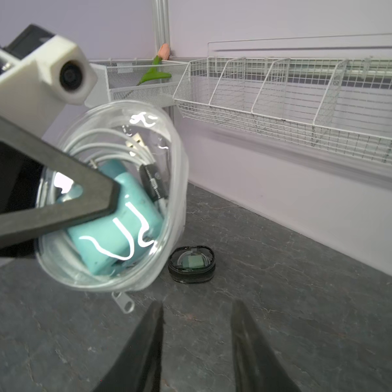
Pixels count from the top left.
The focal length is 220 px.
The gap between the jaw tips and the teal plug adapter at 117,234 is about 49mm.
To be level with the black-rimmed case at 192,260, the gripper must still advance 308mm.
